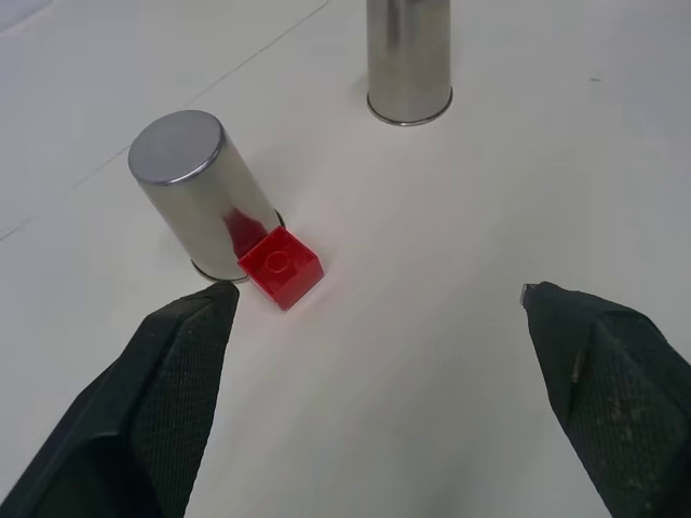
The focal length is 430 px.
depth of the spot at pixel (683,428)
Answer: approximately 55 millimeters
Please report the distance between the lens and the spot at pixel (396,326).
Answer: approximately 213 millimeters
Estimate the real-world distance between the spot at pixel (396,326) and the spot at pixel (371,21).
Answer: approximately 180 millimeters
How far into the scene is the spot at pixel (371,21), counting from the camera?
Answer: approximately 251 millimeters
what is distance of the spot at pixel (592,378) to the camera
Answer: approximately 72 millimeters
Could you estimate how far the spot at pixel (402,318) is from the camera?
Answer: approximately 215 millimeters
